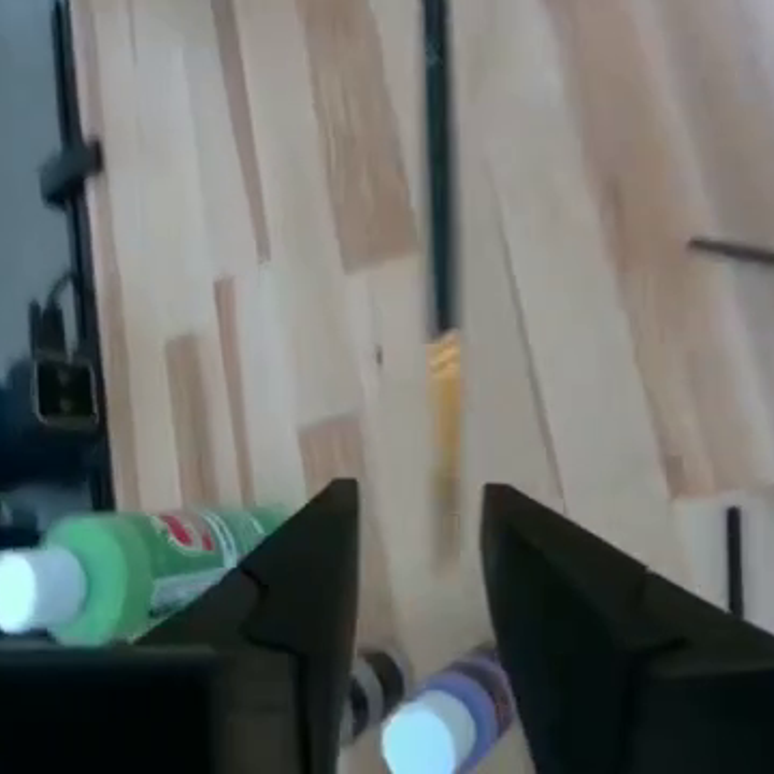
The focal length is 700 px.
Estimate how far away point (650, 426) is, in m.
0.302
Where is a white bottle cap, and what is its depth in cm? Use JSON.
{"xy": [35, 581], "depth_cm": 23.7}
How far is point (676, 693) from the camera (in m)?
0.053
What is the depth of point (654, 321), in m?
0.306
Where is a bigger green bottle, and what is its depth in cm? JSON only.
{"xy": [121, 568], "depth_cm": 25.8}
